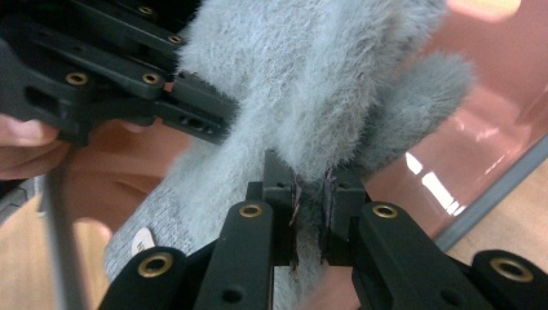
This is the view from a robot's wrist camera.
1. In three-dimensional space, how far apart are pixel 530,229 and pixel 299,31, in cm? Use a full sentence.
The vector from pixel 530,229 to pixel 299,31 has a length of 16.1 cm.
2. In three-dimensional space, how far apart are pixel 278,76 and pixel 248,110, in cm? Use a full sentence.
The vector from pixel 278,76 to pixel 248,110 has a length of 1.7 cm.
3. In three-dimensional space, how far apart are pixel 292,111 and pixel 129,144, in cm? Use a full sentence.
The vector from pixel 292,111 to pixel 129,144 has a length of 16.3 cm.
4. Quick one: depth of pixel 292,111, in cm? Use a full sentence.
In this image, the depth of pixel 292,111 is roughly 9.6 cm.
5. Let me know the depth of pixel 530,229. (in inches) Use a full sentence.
Looking through the camera, pixel 530,229 is about 5.9 in away.
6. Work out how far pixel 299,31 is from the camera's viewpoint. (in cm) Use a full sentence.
Relative to the camera, pixel 299,31 sits at a depth of 9.9 cm.
